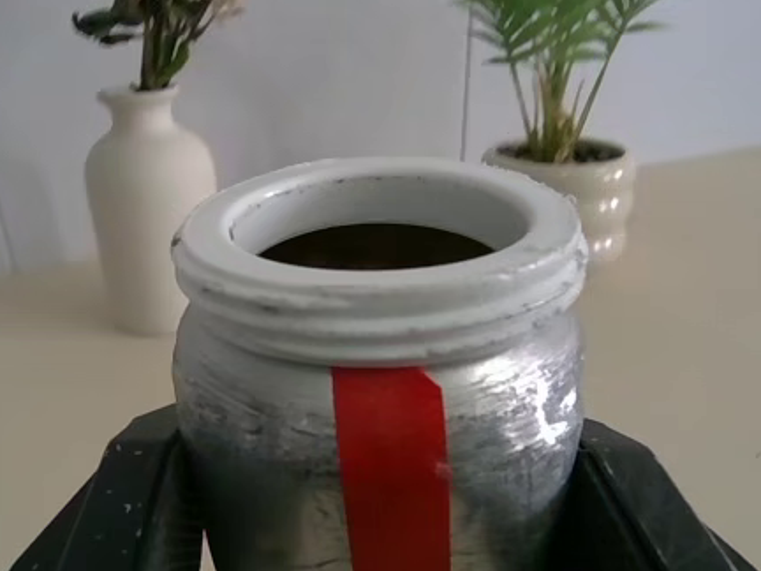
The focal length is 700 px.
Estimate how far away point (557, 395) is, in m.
0.068
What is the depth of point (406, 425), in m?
0.062
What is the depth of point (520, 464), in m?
0.066
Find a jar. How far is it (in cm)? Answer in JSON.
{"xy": [376, 372], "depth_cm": 6.2}
